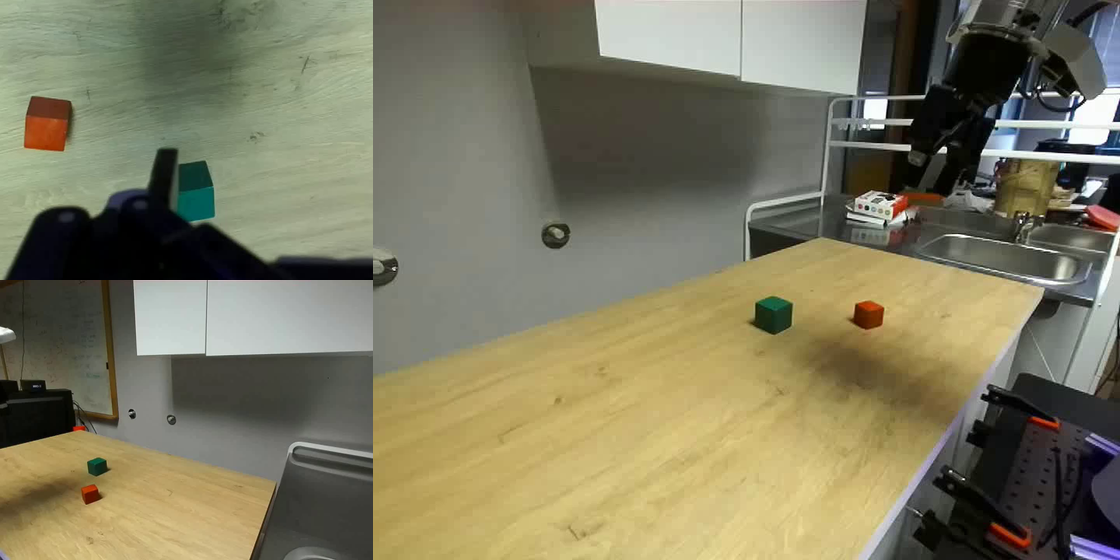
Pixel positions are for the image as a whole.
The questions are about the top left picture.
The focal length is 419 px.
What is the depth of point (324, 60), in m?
0.47
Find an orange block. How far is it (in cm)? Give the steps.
Location: (47, 123)
Edge pixels: (45, 150), (50, 98)
Size in the image = sqrt((50 - 45)^2 + (150 - 98)^2) = 52 px
Actual size: about 5.4 cm
Distance = focal length * actual size / size in the image = 419 * 5.4 / 52 = 43.5 cm
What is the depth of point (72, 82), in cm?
42.2
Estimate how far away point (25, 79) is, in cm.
41.0
